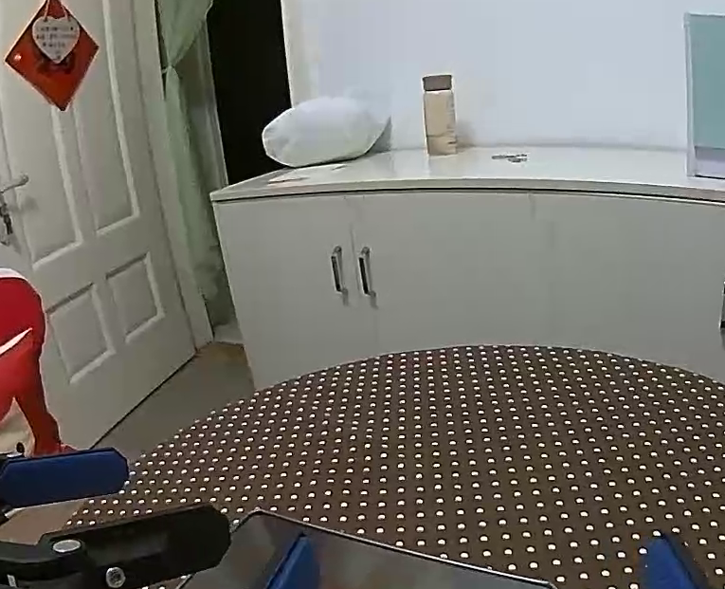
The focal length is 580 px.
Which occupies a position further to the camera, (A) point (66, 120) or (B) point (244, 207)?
(A) point (66, 120)

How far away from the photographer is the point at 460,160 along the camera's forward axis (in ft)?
3.985

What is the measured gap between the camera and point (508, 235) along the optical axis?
3.230 feet

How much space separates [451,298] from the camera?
109.2 cm

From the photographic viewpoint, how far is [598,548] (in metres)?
0.265

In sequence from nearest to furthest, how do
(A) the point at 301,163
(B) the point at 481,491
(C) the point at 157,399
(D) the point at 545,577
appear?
(D) the point at 545,577, (B) the point at 481,491, (A) the point at 301,163, (C) the point at 157,399

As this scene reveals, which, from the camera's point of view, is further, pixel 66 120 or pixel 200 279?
pixel 200 279

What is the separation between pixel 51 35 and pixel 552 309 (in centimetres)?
180.8

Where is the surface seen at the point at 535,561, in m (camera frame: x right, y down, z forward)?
(0.086, 0.135, 0.267)

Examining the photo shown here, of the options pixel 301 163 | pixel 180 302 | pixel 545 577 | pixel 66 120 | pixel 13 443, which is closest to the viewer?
pixel 545 577

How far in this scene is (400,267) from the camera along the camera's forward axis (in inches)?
44.57

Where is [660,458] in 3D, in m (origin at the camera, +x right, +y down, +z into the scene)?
(0.184, 0.099, 0.320)

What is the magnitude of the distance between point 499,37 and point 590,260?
70.0 centimetres

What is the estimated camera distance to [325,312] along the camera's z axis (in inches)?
50.43

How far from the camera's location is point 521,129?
1.361 meters

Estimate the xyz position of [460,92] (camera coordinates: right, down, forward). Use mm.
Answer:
(226, -518, 1419)

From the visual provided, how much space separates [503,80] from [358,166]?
0.411m

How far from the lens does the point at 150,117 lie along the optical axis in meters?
2.165

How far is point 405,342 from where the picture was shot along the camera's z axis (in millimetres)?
1192

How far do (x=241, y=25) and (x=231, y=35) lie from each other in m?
0.069

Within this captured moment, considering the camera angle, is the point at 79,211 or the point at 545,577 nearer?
the point at 545,577

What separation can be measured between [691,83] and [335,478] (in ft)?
2.750

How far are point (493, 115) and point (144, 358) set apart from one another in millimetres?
1540
